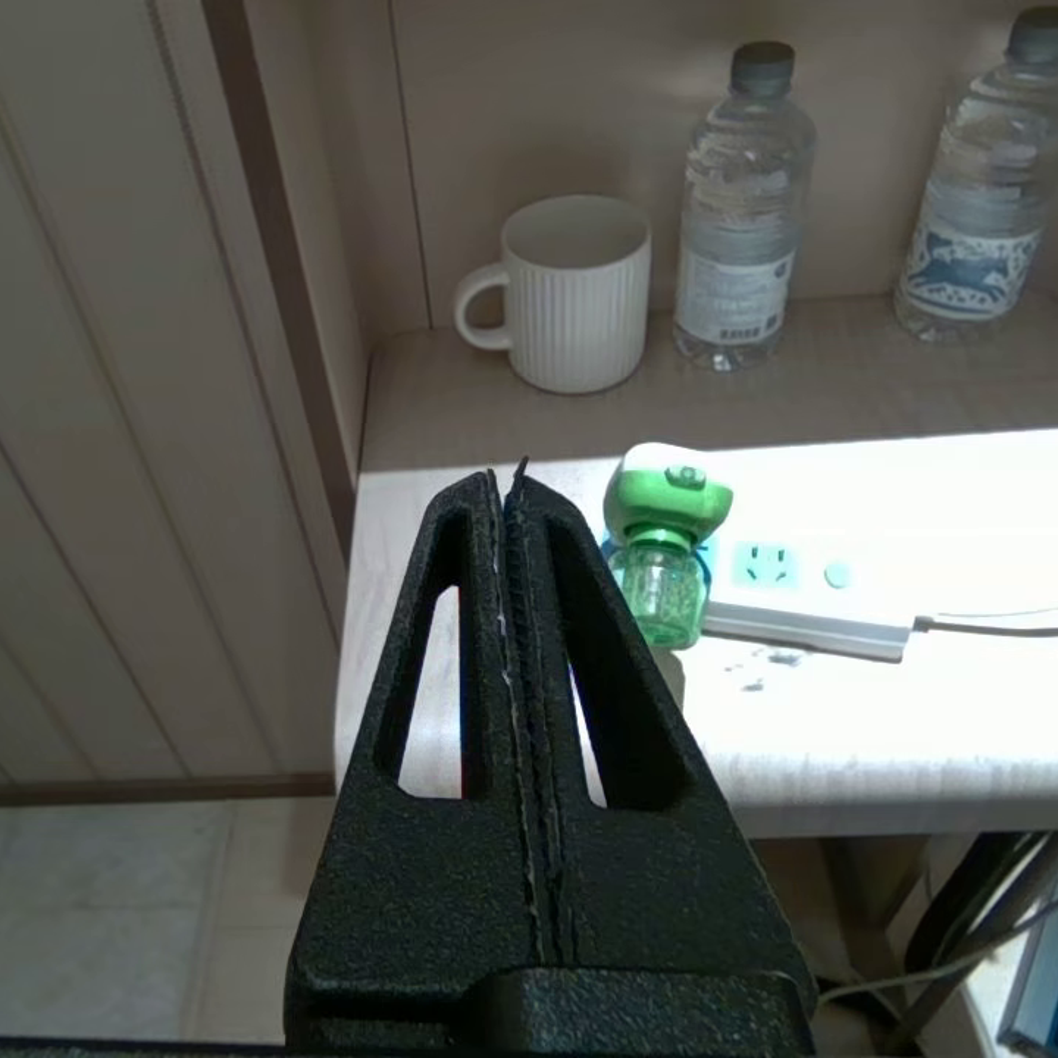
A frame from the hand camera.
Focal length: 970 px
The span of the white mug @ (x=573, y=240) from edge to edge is 11 centimetres.
